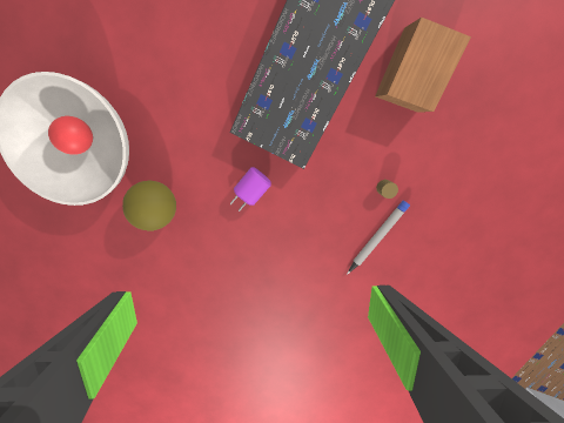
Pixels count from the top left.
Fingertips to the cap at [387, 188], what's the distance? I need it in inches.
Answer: Around 10.9 in.
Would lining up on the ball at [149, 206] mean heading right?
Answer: No.
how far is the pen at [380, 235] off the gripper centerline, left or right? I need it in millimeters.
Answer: Right 151 mm.
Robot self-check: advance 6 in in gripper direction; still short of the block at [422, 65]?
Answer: Yes.
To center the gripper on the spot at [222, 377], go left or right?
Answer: Left.
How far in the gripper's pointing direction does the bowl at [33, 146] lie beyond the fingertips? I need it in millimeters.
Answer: Around 247 mm.
